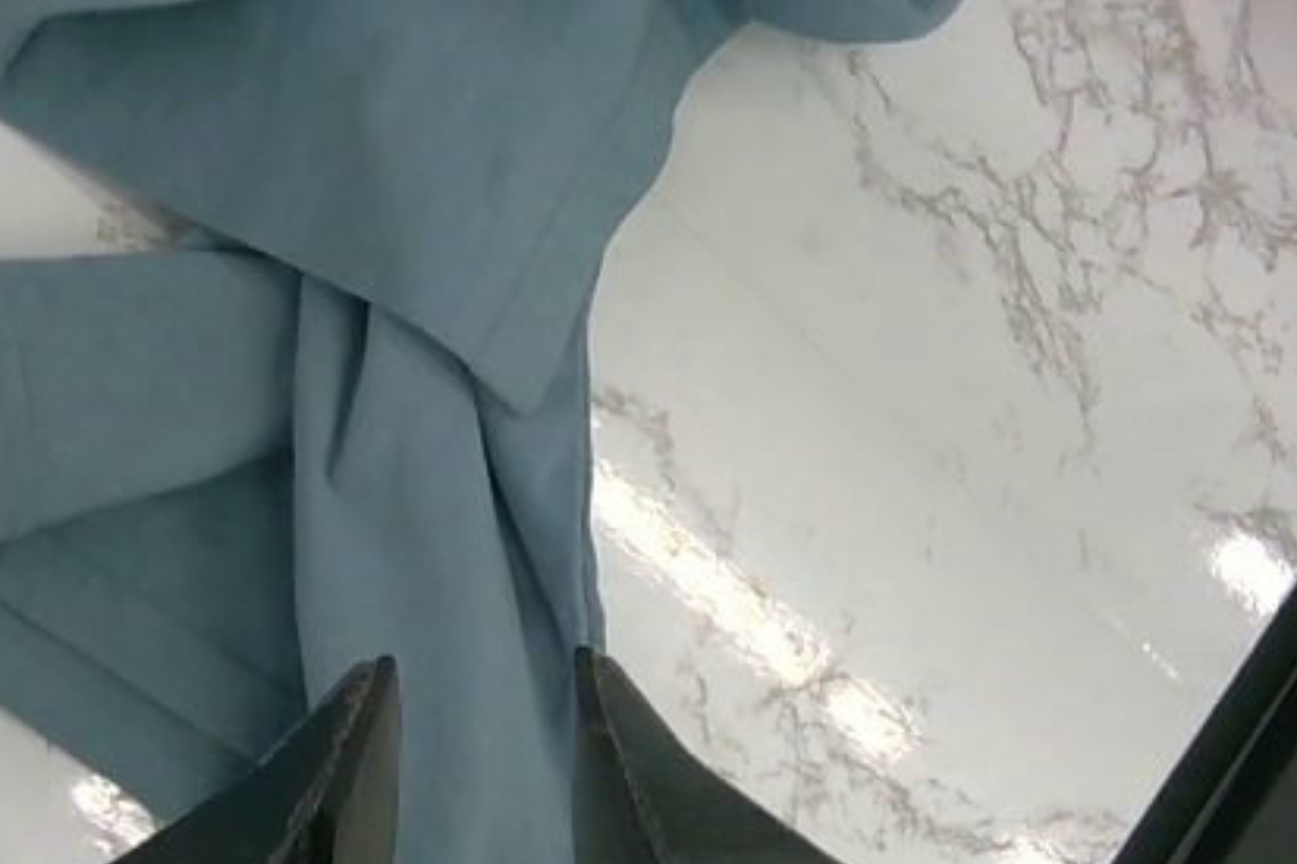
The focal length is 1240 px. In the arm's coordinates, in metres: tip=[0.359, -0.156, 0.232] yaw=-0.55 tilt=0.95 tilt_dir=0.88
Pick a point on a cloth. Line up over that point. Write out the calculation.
Cloth: at (387, 23)
Where the gripper would land: (355, 638)
Offset right in the picture ~ 0.008 m
Offset up in the picture ~ 0.163 m
Picture right, in the arm's axes = (cos(yaw), sin(yaw)) = (cos(-0.55), sin(-0.55)) = (0.853, -0.523)
Picture up, in the arm's axes = (-sin(yaw), cos(yaw)) = (0.523, 0.853)
Move = offset right * picture right + offset up * picture up = 0.008 * (0.853, -0.523) + 0.163 * (0.523, 0.853) = (0.092, 0.135) m
Goal = tip + move = (0.359, -0.156) + (0.092, 0.135) = (0.451, -0.021) m
Distance to move = sqrt(0.092**2 + 0.135**2) = 0.163 m
Lined up already (within 0.02 m)? 0.163 >= 0.02, so no
